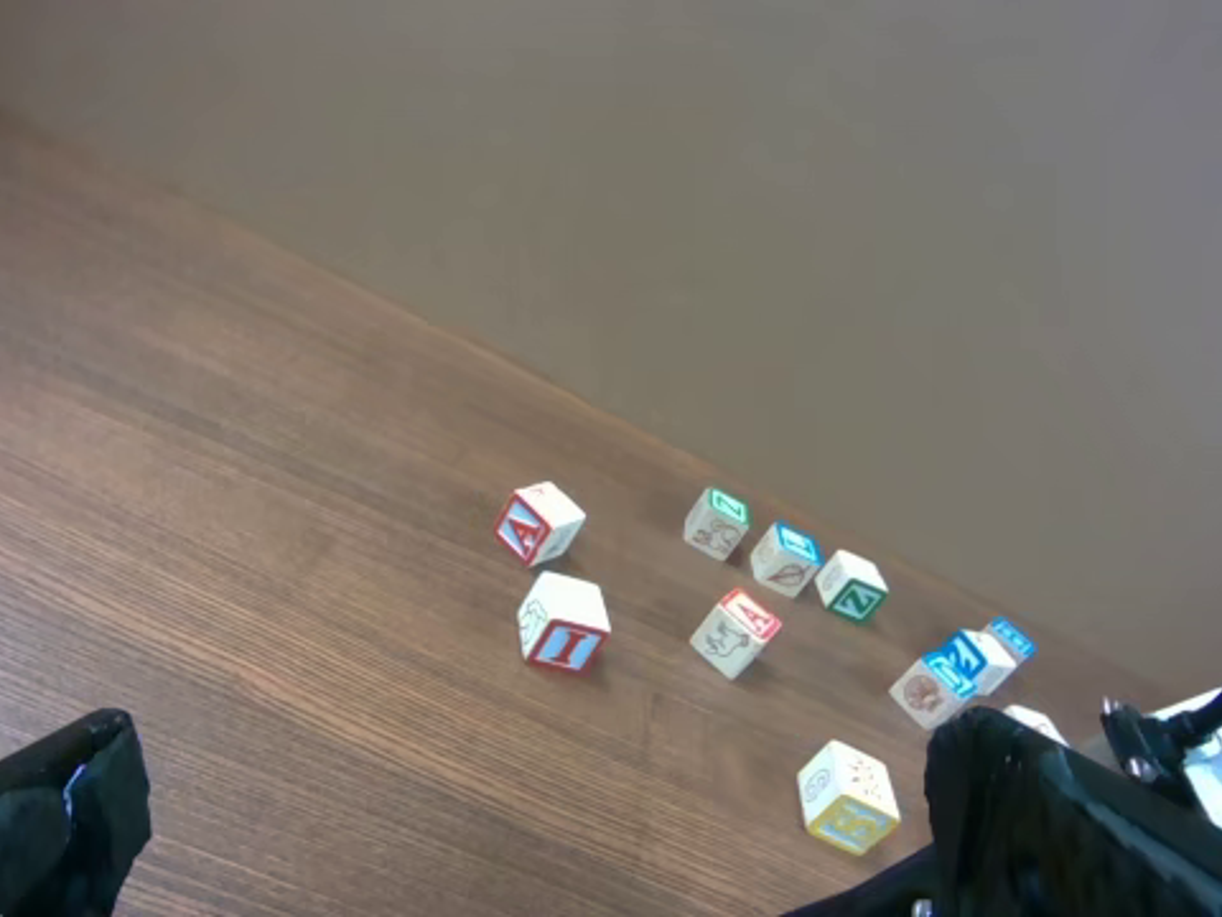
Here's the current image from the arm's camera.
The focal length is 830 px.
To get the green-faced cube @ <851, 587> more centred, should the arm rotate the camera a bit right?
[A] yes
[B] no
[A] yes
For an observer way out past the cream cube @ <846, 793> and the green-faced cube @ <851, 587>, facing the camera, which would be the background object, the green-faced cube @ <851, 587> or the cream cube @ <846, 793>?
[A] the cream cube
[B] the green-faced cube
[A] the cream cube
To shift a zoomed-in viewing window from the cream cube @ <846, 793> over to the red-numbered cube @ <540, 520>, would the window move right or left?
[A] right
[B] left
[B] left
If the green-faced cube @ <851, 587> were pushed to the right in the image, would it end up nearer the photo's centre?
[A] yes
[B] no
[B] no
Suppose the red-numbered cube @ <540, 520> is pushed on its left side, camera view. Does it slide toward the cream cube @ <846, 793>?
[A] yes
[B] no
[A] yes
